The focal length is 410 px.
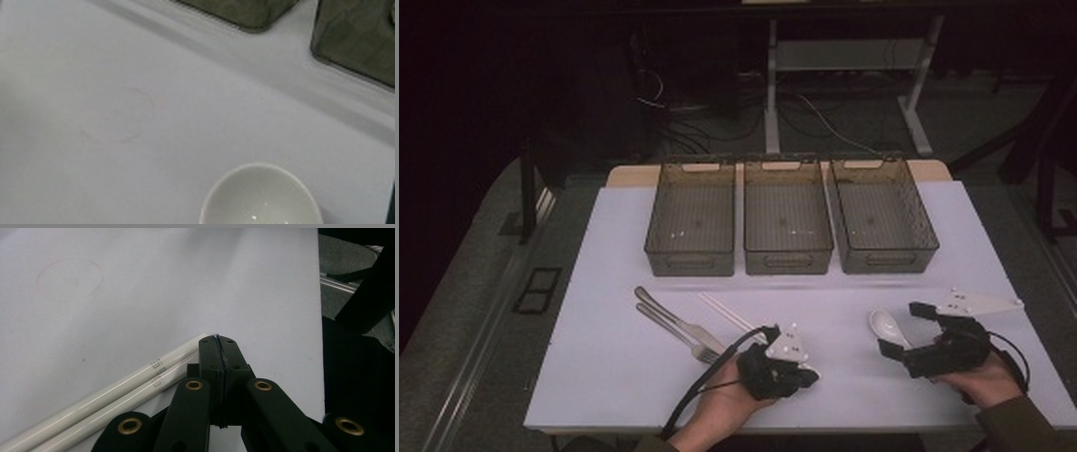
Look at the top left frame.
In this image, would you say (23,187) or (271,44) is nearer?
(23,187)

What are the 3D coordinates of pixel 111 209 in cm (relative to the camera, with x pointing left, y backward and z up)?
(3.6, -16.8, -4.1)

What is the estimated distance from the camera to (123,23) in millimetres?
263

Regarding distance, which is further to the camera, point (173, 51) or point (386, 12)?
point (173, 51)

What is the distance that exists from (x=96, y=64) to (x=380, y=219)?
0.163 metres

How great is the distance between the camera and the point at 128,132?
198 millimetres

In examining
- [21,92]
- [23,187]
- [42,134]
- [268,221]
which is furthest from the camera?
[21,92]

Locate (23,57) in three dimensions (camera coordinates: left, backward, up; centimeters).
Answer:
(10.9, -24.7, 3.4)

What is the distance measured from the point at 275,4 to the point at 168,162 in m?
0.115

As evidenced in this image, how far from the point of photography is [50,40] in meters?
0.257

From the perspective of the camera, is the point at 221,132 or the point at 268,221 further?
the point at 221,132

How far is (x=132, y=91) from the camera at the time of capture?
0.718 feet

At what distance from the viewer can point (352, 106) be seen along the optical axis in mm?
201

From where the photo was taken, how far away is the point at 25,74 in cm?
23.5

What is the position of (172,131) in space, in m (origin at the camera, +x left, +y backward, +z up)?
(0.013, -0.197, -0.009)

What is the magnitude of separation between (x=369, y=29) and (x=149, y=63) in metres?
0.110

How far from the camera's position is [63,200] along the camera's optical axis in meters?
0.173

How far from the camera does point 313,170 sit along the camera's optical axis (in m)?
0.177

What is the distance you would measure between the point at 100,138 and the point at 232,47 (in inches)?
3.61

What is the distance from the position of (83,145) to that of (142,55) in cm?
7.0

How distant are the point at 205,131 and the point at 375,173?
7.3 centimetres

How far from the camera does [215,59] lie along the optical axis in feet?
0.760

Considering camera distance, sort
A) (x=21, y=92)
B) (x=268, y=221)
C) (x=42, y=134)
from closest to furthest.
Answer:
(x=268, y=221)
(x=42, y=134)
(x=21, y=92)
